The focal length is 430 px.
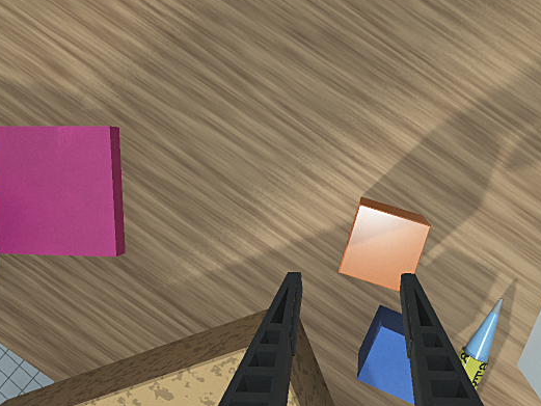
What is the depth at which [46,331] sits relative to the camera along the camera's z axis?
0.194 m

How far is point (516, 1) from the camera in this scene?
13.7 cm

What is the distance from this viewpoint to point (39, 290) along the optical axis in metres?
0.192

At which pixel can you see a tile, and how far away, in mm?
(57, 190), 178 mm

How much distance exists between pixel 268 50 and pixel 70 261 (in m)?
0.117

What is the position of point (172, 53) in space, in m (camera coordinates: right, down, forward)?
(-0.036, -0.056, 0.167)

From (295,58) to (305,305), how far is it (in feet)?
0.309

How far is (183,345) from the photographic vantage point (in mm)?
169

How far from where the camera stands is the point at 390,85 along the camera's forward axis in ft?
0.492

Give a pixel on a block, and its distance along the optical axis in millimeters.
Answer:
(386, 355), 140 millimeters

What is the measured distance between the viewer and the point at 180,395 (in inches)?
5.58

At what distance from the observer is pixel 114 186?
0.569ft

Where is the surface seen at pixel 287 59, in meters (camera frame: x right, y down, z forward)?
(0.007, -0.053, 0.158)

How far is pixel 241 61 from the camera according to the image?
16.2cm

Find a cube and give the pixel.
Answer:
[383,243]
